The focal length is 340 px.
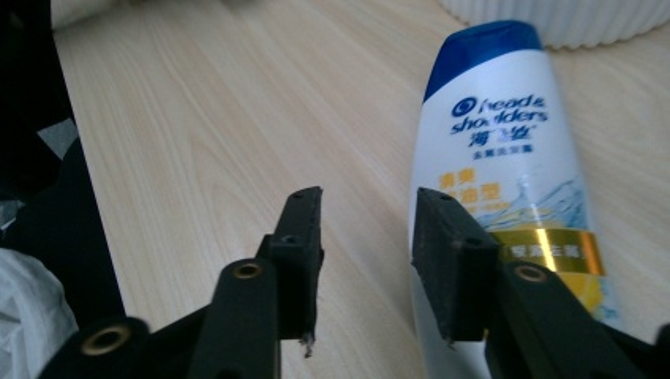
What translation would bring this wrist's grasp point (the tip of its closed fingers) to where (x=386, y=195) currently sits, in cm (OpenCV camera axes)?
(1.6, -0.4, 5.0)

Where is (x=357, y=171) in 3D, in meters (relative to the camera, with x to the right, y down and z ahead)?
(0.012, -0.009, 0.172)

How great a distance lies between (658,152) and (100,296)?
33.6 cm

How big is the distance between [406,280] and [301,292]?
0.079 meters

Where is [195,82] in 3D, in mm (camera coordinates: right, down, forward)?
(-97, -74, 238)

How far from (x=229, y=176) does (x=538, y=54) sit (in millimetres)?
158

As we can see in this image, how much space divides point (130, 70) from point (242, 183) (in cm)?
16.3

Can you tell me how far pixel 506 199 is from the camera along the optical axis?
4.37 inches

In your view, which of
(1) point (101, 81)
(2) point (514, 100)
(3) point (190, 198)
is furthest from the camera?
(1) point (101, 81)

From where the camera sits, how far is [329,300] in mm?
146

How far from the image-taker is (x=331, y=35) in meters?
0.224

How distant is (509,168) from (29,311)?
0.980ft

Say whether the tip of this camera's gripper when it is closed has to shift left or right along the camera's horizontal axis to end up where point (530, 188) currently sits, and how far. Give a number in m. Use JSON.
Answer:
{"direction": "right", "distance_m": 0.054}

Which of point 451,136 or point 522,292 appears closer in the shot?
point 522,292

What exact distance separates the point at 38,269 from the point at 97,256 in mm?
41

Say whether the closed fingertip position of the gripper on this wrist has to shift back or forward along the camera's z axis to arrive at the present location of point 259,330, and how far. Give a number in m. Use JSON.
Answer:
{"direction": "back", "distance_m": 0.059}

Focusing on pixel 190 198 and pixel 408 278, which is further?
pixel 190 198

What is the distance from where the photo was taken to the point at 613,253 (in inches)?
4.99

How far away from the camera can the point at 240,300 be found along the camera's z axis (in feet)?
0.198

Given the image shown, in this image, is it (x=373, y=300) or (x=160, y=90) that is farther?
(x=160, y=90)

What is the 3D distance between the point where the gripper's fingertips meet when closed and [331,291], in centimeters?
5.3

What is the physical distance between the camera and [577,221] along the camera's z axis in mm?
104

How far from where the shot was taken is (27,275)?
0.815 ft

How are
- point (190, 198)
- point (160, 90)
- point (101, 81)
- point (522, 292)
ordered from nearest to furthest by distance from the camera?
point (522, 292)
point (190, 198)
point (160, 90)
point (101, 81)

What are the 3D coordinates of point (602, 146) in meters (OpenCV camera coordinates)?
(0.115, -0.018, 0.146)

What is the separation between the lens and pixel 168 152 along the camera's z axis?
213mm

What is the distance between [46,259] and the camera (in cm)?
27.8
